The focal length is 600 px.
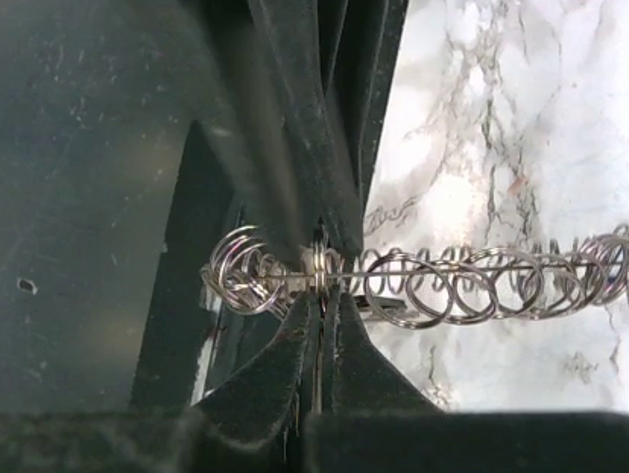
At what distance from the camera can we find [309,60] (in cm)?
12.0

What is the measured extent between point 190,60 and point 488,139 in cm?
26.2

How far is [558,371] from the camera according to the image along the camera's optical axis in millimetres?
314

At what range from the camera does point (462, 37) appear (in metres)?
0.367

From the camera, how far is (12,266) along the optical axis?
524 millimetres

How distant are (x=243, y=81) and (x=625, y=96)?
0.267 m

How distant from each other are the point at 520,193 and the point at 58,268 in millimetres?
368

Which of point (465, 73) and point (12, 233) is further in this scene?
point (12, 233)

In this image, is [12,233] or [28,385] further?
[12,233]

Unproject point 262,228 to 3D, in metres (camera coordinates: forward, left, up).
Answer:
(0.138, 0.012, 0.002)

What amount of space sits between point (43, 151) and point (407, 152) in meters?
0.333

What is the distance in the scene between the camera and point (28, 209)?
0.527m

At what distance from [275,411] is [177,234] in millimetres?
380

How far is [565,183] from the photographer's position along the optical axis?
12.82 inches

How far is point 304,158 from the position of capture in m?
0.131

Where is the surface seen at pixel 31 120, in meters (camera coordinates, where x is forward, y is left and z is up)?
(0.543, 0.252, 0.103)

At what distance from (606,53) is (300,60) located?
274 mm

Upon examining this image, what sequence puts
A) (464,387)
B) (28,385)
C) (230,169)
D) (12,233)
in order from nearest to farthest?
(230,169) < (464,387) < (28,385) < (12,233)

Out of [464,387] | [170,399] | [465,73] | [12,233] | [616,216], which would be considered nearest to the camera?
[616,216]

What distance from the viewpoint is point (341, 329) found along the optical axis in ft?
0.384

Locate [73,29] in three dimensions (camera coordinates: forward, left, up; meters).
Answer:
(0.536, 0.213, 0.183)

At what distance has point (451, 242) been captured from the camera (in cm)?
35.2

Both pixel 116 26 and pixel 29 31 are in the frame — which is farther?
pixel 29 31
